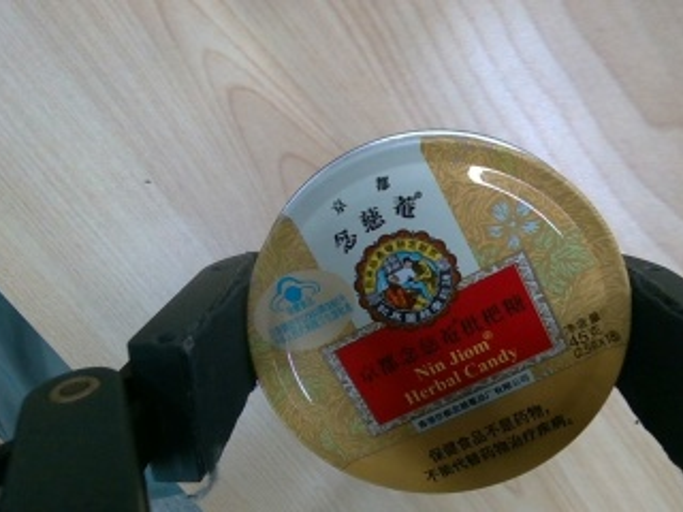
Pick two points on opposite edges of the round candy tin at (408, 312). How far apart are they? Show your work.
Real size ≈ 6.6 cm
Endpoints: (250, 312), (628, 312)
Size in the image = 628 − 250 = 378 px
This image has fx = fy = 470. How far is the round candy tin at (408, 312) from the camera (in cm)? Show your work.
Depth = focal length × real size ÷ size in the image = 470 × 6.6 ÷ 378 = 8.2 cm
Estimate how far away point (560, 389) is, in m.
0.082
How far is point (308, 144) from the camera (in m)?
0.169
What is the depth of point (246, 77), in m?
0.163
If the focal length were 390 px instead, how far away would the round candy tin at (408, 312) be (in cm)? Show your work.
Depth = focal length × real size ÷ size in the image = 390 × 6.6 ÷ 378 = 6.8 cm
